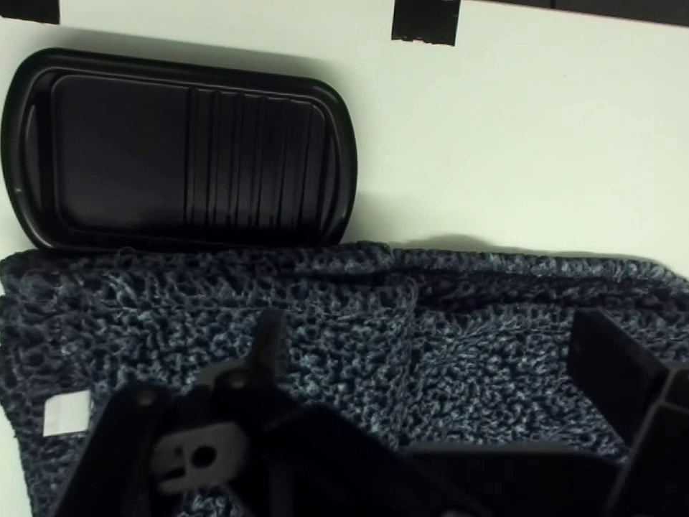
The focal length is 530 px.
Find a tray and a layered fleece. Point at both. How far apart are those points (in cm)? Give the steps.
Tray: pixel (135, 151), depth ≈ 42.0 cm
Layered fleece: pixel (335, 345), depth ≈ 39.6 cm
Offset in the image plane ≈ 21.9 cm
Depth offset = 42.0 - 39.6 = 2.4 cm
Total distance = sqrt(offset in the image plane^2 + depth offset^2) = sqrt(21.9^2 + 2.4^2) = 22.0 cm
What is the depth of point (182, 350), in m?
0.394
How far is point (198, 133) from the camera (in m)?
0.418
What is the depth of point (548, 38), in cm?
42.1
